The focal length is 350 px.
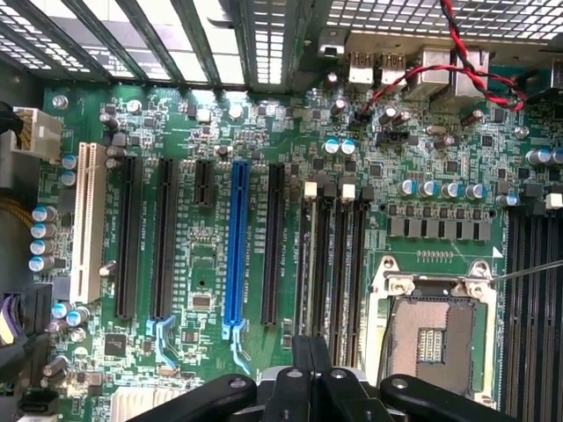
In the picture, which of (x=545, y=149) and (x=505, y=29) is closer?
(x=505, y=29)

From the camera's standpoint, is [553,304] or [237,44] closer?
[237,44]

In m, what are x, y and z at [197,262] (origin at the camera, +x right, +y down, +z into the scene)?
(-0.048, 0.027, 0.200)

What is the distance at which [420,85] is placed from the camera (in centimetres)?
18.2

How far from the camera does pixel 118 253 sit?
18.9 cm

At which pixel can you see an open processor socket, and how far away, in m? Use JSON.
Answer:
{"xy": [435, 330], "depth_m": 0.202}

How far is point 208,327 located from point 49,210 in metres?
0.111

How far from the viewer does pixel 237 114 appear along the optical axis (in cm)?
20.1

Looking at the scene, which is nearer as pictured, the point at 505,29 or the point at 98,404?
the point at 505,29

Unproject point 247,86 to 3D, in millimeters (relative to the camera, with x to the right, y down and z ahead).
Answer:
(-19, -74, 198)

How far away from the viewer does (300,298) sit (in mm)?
200

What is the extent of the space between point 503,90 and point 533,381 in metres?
0.175

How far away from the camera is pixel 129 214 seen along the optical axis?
0.191 meters

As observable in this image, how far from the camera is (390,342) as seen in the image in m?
0.201

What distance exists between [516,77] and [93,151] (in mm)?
243

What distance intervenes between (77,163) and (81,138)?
0.055ft

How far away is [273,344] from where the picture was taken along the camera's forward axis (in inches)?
7.90

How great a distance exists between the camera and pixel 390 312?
0.202 meters
